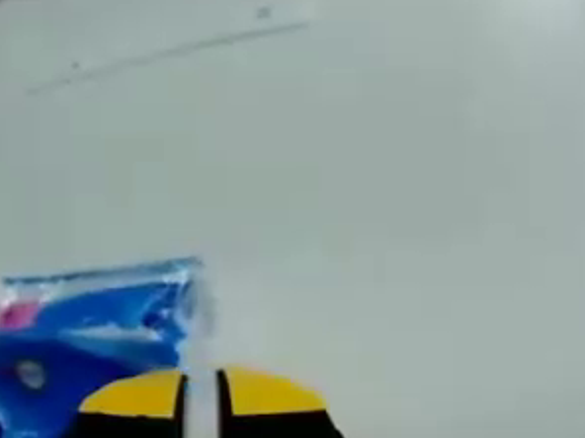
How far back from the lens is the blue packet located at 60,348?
About 14.6 centimetres

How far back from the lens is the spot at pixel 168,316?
About 15.2 centimetres

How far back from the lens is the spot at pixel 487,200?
About 19.3 centimetres

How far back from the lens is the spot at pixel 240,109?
About 26.8 centimetres

